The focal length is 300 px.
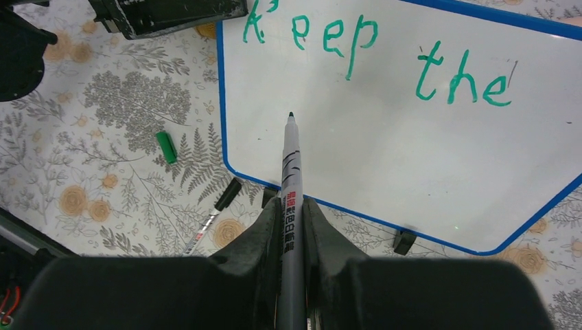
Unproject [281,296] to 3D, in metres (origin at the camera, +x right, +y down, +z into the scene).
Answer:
(-0.004, 0.041, 0.094)

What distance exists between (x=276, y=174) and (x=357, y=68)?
5.69 inches

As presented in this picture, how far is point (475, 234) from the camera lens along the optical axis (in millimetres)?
285

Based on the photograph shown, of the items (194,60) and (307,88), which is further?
(194,60)

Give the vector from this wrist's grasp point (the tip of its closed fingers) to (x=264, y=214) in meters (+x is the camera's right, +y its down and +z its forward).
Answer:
(-0.011, 0.000, -0.032)

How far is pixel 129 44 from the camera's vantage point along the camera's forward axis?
15.77 inches

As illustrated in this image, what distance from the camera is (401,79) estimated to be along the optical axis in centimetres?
21.3

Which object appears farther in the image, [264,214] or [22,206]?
[22,206]

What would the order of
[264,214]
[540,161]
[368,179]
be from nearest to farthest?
[264,214], [540,161], [368,179]

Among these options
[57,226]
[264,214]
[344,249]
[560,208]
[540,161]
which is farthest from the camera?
[57,226]

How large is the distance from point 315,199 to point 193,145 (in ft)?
0.553

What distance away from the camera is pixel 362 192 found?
0.974 ft

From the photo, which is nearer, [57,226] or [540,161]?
[540,161]

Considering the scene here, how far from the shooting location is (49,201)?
38.7cm

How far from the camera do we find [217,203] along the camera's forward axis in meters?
0.350

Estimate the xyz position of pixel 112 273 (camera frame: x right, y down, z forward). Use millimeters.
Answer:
(-20, 11, 32)

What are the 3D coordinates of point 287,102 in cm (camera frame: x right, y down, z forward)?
(-0.6, -5.7, 25.8)

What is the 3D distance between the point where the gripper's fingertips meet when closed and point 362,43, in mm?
129

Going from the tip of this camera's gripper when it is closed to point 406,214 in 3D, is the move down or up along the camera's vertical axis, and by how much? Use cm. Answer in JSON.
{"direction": "down", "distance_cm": 2.8}

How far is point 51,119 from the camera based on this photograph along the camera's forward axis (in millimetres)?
401

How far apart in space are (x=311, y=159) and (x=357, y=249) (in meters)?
0.211

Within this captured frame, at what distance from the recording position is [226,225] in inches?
14.02

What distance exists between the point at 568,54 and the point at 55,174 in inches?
20.86

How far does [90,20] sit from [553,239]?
639mm

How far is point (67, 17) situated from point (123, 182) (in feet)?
0.846

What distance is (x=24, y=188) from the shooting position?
393 mm

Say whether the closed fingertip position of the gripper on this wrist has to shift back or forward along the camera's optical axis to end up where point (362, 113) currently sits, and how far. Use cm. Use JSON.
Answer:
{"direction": "forward", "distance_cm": 9.2}
